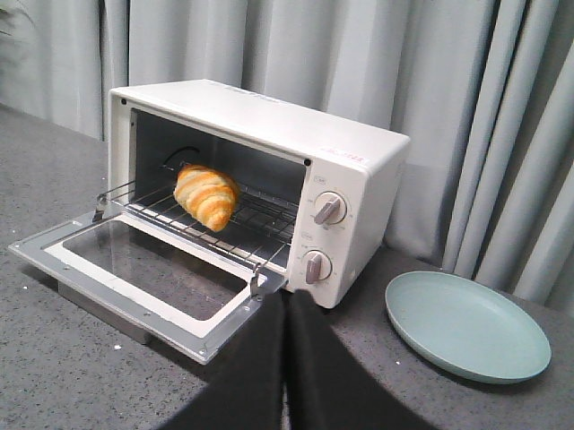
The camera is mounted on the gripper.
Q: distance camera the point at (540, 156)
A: 24.8 inches
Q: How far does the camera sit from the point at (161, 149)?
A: 25.6 inches
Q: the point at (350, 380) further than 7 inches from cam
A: nope
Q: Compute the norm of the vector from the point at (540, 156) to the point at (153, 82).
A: 26.8 inches
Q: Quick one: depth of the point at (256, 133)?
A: 19.8 inches
